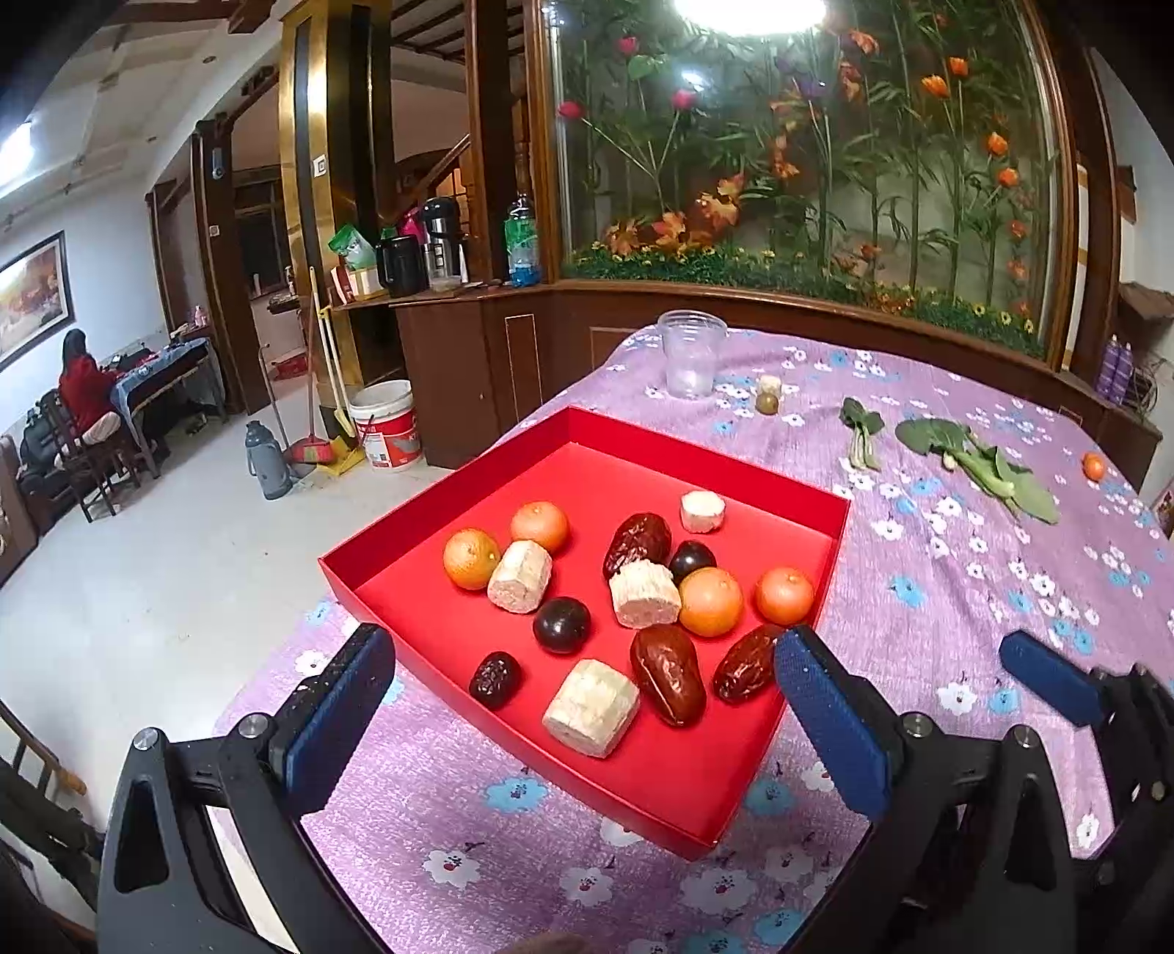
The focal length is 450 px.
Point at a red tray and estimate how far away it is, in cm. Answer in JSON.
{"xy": [674, 787], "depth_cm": 15.3}
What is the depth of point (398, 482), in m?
1.79
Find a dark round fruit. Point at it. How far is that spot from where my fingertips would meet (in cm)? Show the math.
Where the fingertips would meet: pixel (584, 612), depth: about 13.1 cm
Dark round fruit: pixel (564, 621), depth: about 20.5 cm
Ahead = object depth - fingertip depth = 20.5 - 13.1 = 7.4 cm
Right of the fingertips: about -1.0 cm
Down from the fingertips: about 2.4 cm
Straight-line distance = sqrt(ahead^2 + right^2 + down^2) = sqrt(7.4^2 + (-1.0)^2 + 2.4^2) = 7.8 cm
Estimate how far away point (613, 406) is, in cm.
45.5
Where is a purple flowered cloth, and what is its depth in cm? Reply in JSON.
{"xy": [454, 849], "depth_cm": 13.2}
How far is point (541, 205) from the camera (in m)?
1.27
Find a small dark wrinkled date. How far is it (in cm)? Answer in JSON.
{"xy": [495, 684], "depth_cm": 18.1}
